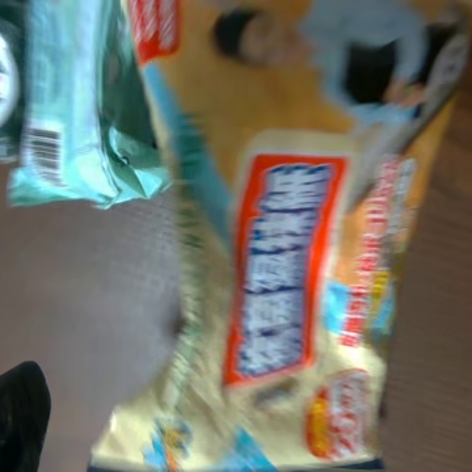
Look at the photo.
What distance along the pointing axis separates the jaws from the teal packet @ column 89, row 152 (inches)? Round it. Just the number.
3

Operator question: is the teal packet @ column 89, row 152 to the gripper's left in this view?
yes

